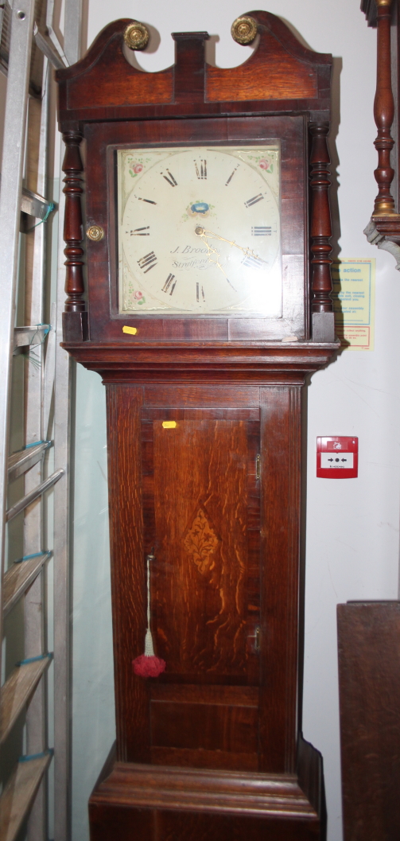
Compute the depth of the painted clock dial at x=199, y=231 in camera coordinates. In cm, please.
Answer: 151.2
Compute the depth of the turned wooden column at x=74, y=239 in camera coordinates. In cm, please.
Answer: 152.4
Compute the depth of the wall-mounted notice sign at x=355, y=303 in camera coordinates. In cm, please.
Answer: 175.3
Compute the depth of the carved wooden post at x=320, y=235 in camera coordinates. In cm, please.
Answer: 147.5
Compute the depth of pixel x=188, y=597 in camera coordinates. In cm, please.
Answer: 160.1
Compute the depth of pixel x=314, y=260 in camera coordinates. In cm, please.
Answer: 148.2
